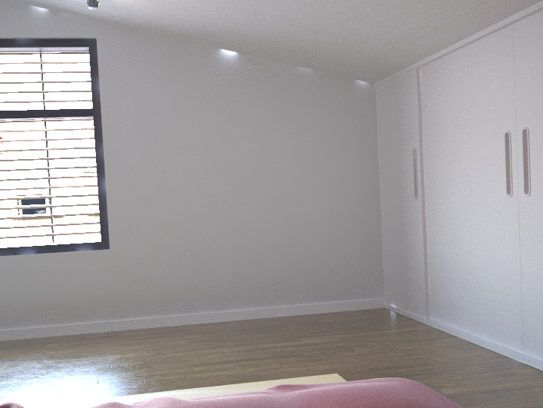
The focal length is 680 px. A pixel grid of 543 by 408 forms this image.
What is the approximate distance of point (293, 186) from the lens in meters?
5.23

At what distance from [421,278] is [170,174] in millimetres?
1955

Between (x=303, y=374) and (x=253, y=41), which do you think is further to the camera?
(x=253, y=41)

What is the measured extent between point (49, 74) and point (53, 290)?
1580 mm

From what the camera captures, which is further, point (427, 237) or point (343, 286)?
point (343, 286)

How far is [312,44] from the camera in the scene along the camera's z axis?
4.57 m

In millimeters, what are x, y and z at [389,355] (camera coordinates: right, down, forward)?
(662, 848, 3780)

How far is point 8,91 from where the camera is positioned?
497 cm

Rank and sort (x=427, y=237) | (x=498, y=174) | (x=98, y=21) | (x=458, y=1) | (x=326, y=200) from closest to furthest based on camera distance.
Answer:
(x=458, y=1) < (x=498, y=174) < (x=427, y=237) < (x=98, y=21) < (x=326, y=200)

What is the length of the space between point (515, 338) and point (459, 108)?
1.38 m

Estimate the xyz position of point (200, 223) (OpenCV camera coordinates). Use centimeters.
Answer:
(-53, 15, 508)

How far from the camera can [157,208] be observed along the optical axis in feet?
16.4

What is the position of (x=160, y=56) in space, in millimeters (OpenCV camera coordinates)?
(-815, -1076, 5021)

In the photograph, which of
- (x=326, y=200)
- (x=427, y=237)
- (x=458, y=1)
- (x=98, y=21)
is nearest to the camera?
(x=458, y=1)

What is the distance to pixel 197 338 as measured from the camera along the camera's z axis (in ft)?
14.8

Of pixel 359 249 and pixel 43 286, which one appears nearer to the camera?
pixel 43 286

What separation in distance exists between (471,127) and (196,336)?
2.22 m

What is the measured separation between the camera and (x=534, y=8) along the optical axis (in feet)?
10.7

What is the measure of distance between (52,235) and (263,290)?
1629 mm

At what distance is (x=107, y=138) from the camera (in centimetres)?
494

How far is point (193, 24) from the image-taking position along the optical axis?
181 inches

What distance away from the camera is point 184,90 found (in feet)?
16.6

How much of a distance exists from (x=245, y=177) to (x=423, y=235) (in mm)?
1402
